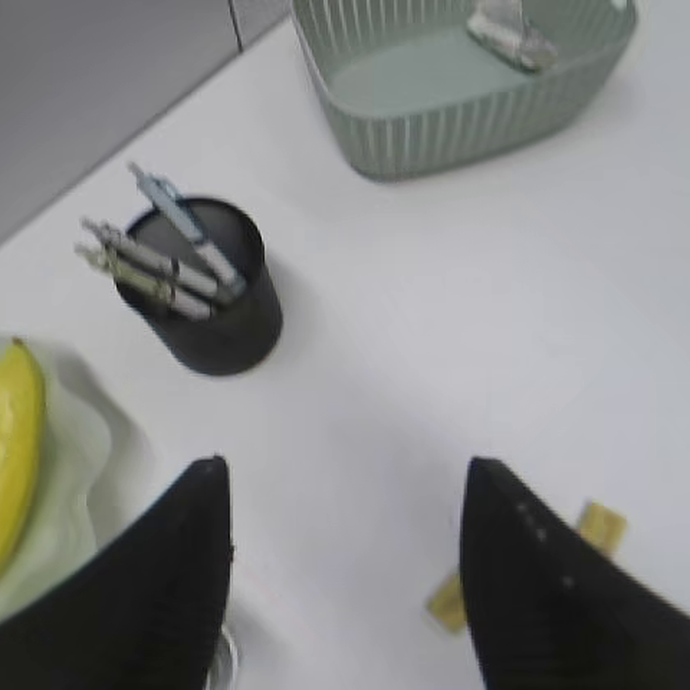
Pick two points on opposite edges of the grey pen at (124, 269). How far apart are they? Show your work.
Real size ≈ 7.4 cm
Edges: (77, 244), (210, 316)
Size in the image = √((210 - 77)² + (316 - 244)²) = 151 px
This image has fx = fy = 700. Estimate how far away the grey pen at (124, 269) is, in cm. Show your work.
Distance from the camera = focal length × real size / size in the image = 700 × 7.4 / 151 = 34.3 cm
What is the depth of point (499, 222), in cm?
48.7
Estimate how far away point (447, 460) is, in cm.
42.4
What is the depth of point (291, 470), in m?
0.428
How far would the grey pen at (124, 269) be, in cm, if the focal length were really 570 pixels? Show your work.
Distance from the camera = focal length × real size / size in the image = 570 × 7.4 / 151 = 27.9 cm
